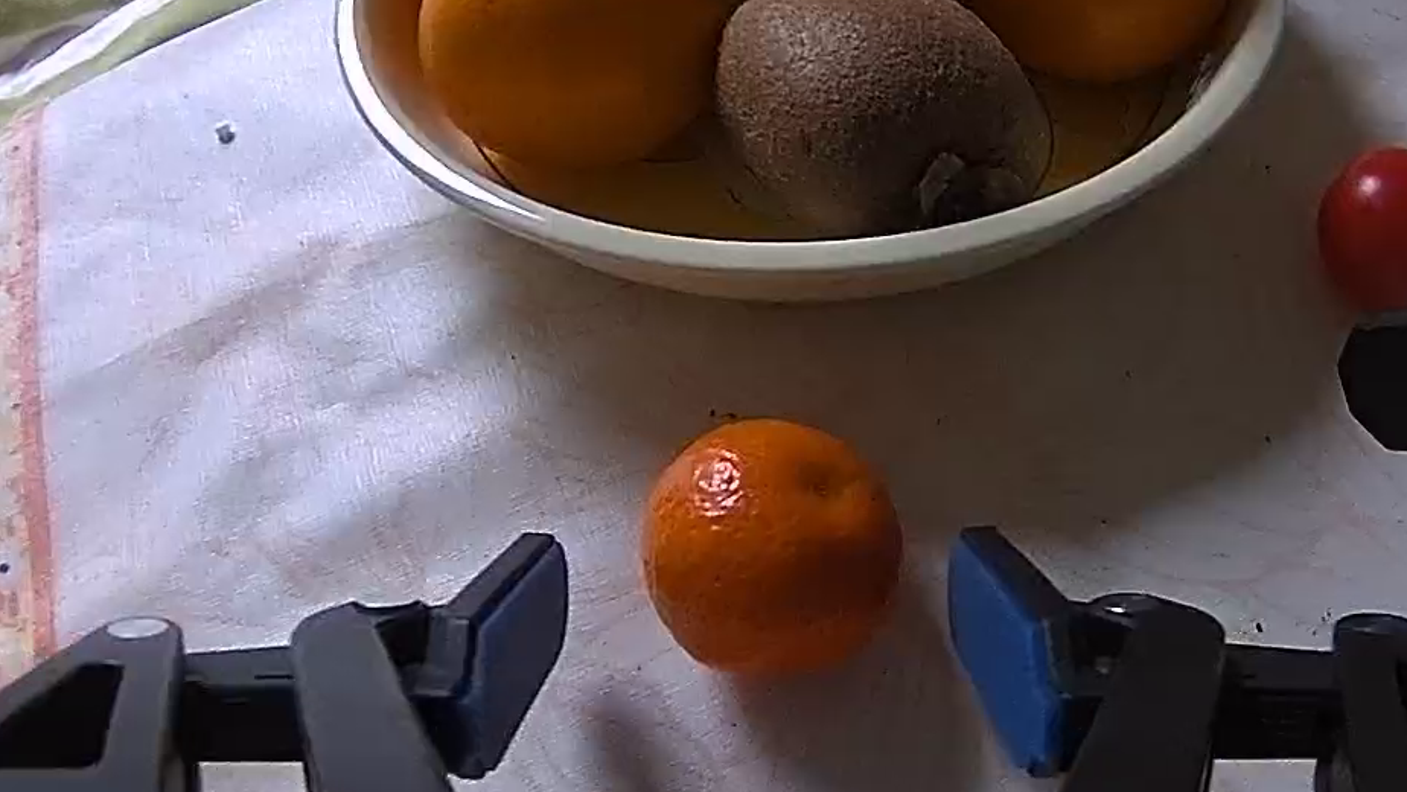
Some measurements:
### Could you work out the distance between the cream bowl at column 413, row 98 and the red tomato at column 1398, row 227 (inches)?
Estimated: 7.2 in.

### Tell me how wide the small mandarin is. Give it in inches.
I'd put it at 1.3 in.

